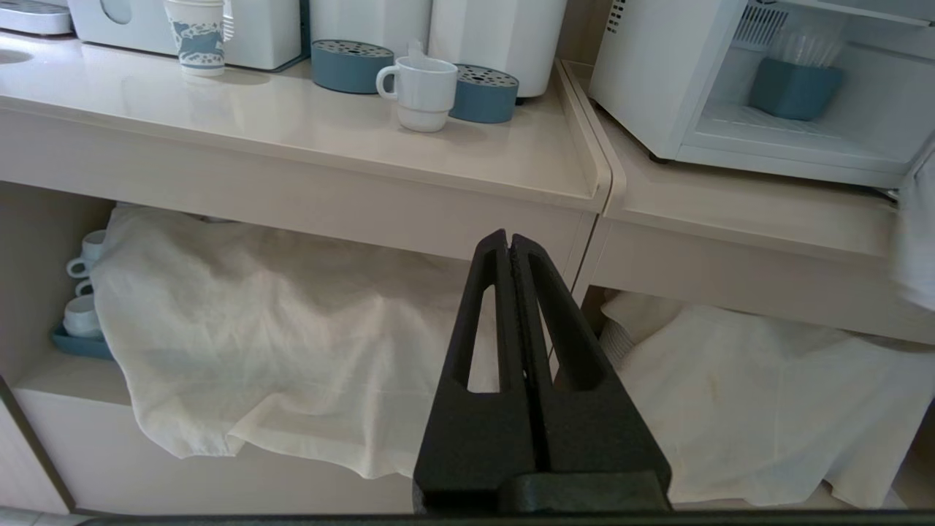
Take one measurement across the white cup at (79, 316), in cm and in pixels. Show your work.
Physical size ~ 7.1 cm
Edges: (75, 297), (85, 338)
Apparent size = sqrt((85 - 75)**2 + (338 - 297)**2) = 42 px
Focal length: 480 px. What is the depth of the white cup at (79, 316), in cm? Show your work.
Distance from the camera = focal length * physical size / apparent size = 480 * 7.1 / 42 = 81.1 cm
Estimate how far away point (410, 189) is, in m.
0.504
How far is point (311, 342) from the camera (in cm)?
75.7
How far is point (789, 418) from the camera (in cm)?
75.3
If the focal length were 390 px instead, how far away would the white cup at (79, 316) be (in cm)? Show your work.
Distance from the camera = focal length * physical size / apparent size = 390 * 7.1 / 42 = 65.9 cm
